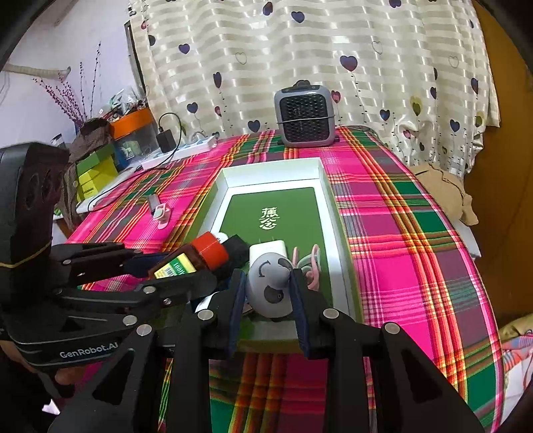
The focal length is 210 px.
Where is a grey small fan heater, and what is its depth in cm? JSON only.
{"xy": [304, 107], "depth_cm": 35.1}
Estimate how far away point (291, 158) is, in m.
0.372
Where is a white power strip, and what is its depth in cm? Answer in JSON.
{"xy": [204, 145], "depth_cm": 52.1}
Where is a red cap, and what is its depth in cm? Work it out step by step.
Pixel: (206, 244)
Edge pixels: (201, 257), (220, 243)
Span in pixels = sqrt((220 - 201)^2 + (257 - 243)^2) = 24 px
Real span: about 1.6 cm
Depth = focal length * real span / span in pixels = 210 * 1.6 / 24 = 14.0 cm
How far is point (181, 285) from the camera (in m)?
0.116
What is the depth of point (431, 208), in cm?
19.7
